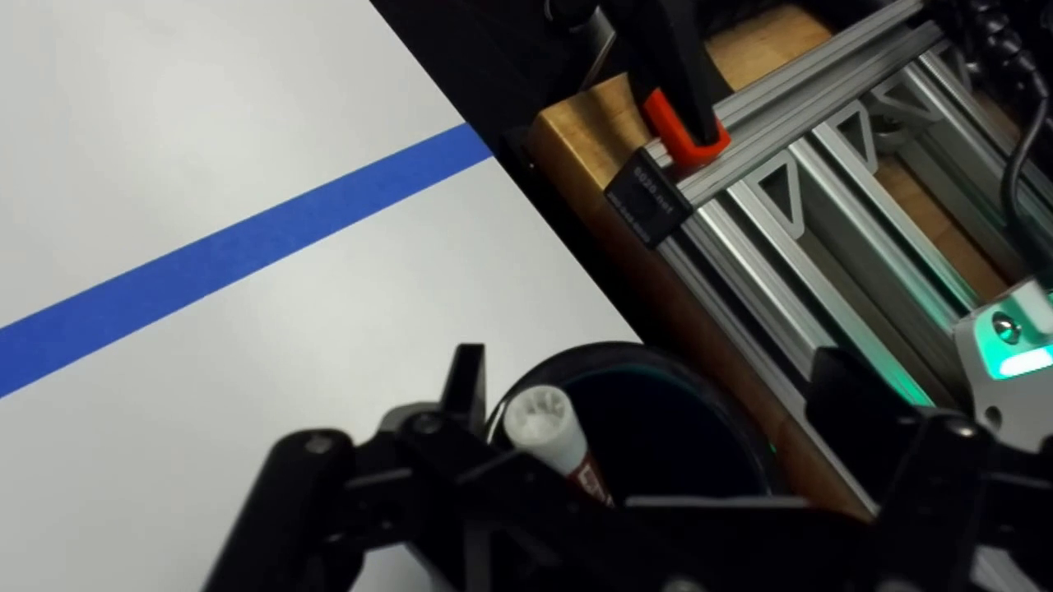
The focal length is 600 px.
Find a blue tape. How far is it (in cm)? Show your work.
Pixel: (238, 248)
Edges: (222, 229), (246, 276)
Size in pixels = sqrt((246 - 222)^2 + (276 - 229)^2) = 53 px
Real size ≈ 2.3 cm
Depth = focal length * real size / size in pixels = 600 * 2.3 / 53 = 26.0 cm
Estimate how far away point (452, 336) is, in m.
0.27
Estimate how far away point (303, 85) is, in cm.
29.6
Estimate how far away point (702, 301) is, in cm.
28.8
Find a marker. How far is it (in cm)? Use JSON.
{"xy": [549, 427], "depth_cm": 15.6}
